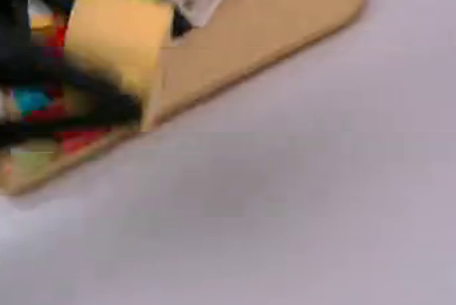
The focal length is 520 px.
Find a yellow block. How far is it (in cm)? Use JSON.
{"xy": [118, 29], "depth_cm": 17.5}
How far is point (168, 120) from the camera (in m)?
0.445
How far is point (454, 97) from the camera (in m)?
0.337
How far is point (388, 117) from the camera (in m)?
0.349
